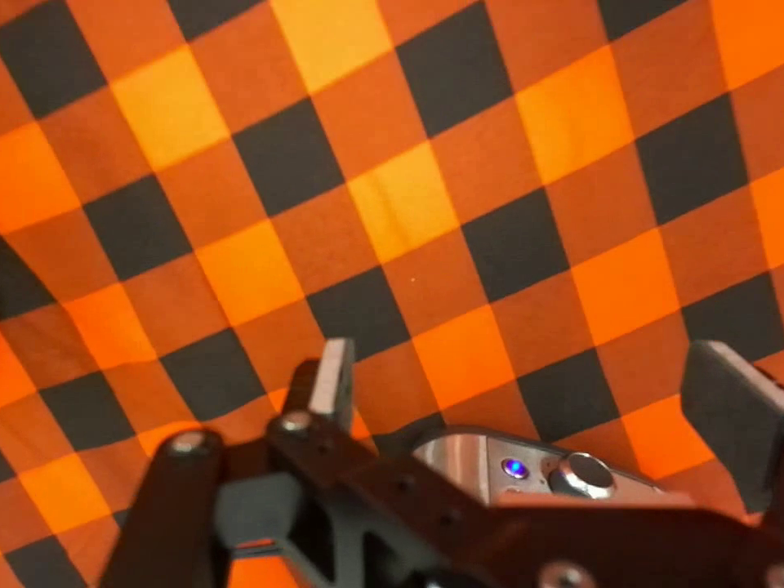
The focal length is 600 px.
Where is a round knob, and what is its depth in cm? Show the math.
Pixel: (581, 478)
Edge pixels: (555, 470), (614, 480)
Size in pixels = √((614 - 555)² + (480 - 470)²) = 60 px
Physical size ≈ 2.4 cm
Depth = focal length × physical size / size in pixels = 600 × 2.4 / 60 = 24.0 cm
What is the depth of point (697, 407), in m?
0.154
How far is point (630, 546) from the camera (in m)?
0.088
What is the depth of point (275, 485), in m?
0.111
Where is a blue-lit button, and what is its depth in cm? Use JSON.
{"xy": [515, 468], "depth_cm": 25.3}
